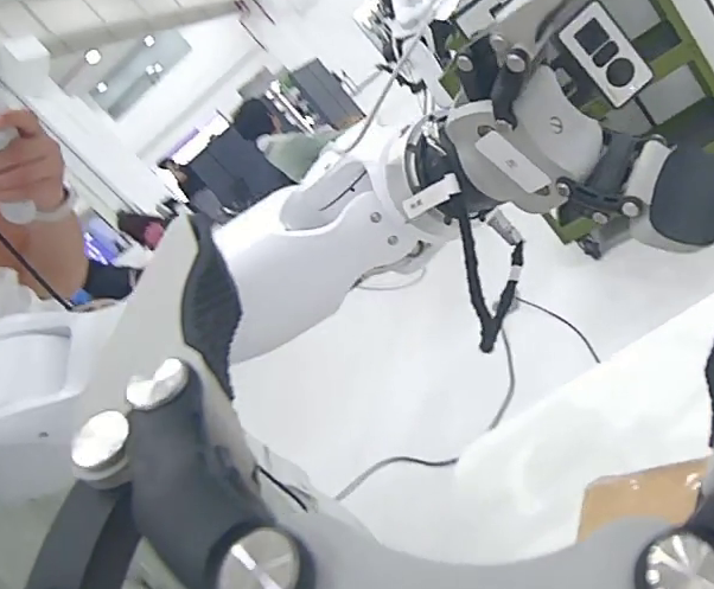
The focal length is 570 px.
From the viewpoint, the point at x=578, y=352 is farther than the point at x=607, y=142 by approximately 1.22 metres.
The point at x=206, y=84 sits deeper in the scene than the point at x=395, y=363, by 4.06 metres.
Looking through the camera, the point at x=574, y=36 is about 0.30 metres away.
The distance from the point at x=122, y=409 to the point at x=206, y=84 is 6.81 metres.
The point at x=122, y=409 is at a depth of 0.09 metres.
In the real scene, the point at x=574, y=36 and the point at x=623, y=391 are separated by 0.31 metres, point to point.
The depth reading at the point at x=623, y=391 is 0.47 metres.
